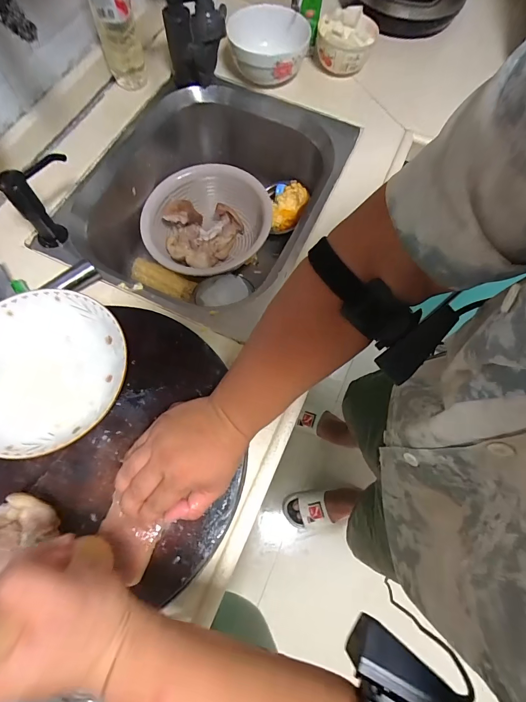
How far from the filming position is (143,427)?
16.02 inches

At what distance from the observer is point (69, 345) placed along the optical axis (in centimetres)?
43.3

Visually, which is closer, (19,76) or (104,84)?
(19,76)

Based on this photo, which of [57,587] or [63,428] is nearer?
[57,587]

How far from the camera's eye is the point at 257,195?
746mm

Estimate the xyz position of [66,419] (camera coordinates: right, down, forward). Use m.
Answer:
(-0.233, 0.081, 0.399)

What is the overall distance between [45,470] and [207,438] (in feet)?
0.690

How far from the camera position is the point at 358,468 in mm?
1234

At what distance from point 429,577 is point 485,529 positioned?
4.09 inches

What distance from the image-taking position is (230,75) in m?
0.691

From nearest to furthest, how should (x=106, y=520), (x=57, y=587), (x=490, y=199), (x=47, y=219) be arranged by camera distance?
(x=490, y=199) < (x=57, y=587) < (x=106, y=520) < (x=47, y=219)

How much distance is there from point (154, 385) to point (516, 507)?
37.3 cm

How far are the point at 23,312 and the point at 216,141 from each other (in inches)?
22.32

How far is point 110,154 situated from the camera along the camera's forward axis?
64.8cm

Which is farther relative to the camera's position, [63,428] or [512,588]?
[63,428]

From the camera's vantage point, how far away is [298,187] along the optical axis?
0.741m

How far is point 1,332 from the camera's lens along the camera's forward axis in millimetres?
422

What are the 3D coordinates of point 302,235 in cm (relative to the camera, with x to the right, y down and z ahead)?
(6.8, -19.5, 57.0)

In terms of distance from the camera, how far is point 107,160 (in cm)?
64.3

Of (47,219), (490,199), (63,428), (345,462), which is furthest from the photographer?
(345,462)

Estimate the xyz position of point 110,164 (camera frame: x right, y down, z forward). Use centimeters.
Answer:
(-29.4, -36.0, 65.0)

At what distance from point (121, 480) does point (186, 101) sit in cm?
72.5

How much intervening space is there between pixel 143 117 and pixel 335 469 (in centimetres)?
117.5
